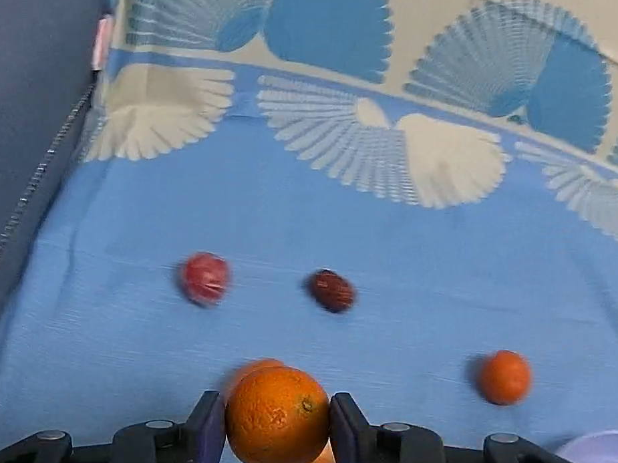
**If the camera had to face the red fruit at <203, 275> squarely, which way would it rotate, right or left?**
Left.

**Would it be accurate to say the bare orange at <278, 411> is farther from the camera than the red fruit at <203, 275>?**
No.

**Cropping in from just one edge, from which edge, top or bottom, would the red fruit at <203, 275> survive longer than the bare orange at <278, 411>?**
Bottom.

